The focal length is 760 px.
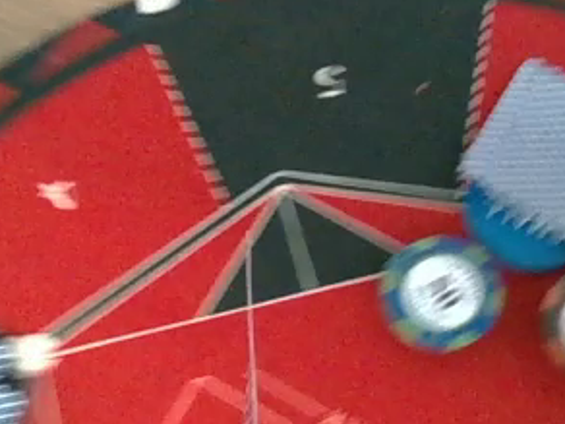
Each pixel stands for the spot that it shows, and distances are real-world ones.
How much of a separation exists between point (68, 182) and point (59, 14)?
0.261 feet

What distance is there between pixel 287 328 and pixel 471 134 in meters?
0.104

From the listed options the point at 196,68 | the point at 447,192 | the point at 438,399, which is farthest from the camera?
the point at 196,68

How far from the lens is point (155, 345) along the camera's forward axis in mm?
267

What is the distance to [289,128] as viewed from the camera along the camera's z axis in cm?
29.9

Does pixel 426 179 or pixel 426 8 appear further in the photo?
pixel 426 8

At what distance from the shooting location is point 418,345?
267 mm

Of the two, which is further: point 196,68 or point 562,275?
point 196,68

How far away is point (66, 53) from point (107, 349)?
0.414 feet

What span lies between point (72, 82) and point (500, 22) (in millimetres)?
174

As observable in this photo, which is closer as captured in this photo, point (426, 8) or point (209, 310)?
point (209, 310)

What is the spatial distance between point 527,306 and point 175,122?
150mm

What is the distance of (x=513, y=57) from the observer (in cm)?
31.1

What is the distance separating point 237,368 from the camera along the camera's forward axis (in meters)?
0.264

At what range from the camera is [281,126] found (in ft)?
0.984

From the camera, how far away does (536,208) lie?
277mm

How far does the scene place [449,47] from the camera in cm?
31.3

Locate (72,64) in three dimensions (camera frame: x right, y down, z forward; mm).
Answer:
(-86, -60, 311)

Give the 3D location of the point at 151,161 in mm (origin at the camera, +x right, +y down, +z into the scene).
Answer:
(-51, -19, 294)

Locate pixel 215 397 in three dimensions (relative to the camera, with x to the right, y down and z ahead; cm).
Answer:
(-2.4, 6.5, 26.0)

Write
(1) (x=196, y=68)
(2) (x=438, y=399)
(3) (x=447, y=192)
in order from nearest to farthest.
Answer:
(2) (x=438, y=399)
(3) (x=447, y=192)
(1) (x=196, y=68)

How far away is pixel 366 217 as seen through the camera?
11.23 inches

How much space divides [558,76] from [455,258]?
0.291 ft
